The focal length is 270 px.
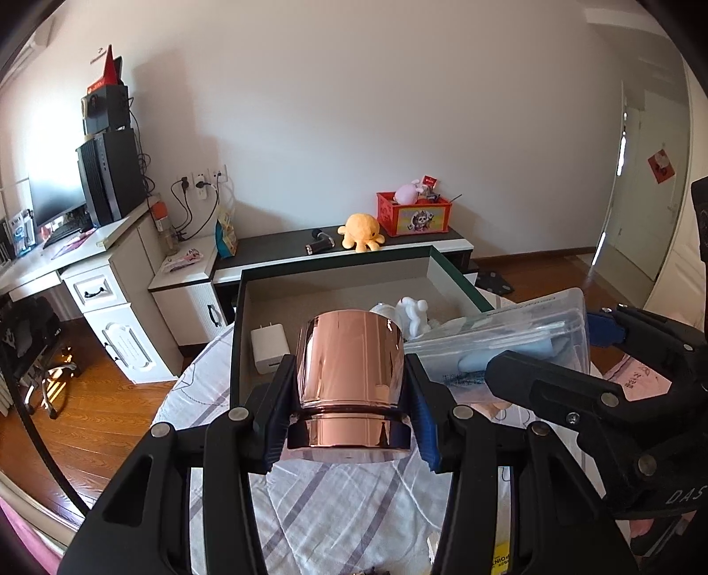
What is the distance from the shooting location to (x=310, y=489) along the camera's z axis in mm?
181

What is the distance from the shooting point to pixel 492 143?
4.284 feet

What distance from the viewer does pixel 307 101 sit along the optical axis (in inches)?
39.60

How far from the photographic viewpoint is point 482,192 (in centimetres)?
148.4

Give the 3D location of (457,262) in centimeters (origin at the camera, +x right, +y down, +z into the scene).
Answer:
(53.8, -13.9, 126.0)

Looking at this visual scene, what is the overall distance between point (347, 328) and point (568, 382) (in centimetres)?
8.3

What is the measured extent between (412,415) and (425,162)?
1476mm

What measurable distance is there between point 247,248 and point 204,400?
1.054 metres

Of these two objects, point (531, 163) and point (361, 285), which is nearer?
point (361, 285)

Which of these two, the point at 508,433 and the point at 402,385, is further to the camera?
the point at 402,385

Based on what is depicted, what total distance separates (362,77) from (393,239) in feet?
2.673

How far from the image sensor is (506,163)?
55.09 inches

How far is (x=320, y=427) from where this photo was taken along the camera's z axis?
79 mm

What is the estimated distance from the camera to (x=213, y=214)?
1.167 m

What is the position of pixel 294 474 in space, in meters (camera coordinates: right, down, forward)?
(-0.046, 0.157, 0.192)

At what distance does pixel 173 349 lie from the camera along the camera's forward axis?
1.063m

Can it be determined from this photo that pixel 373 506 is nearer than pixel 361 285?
Yes
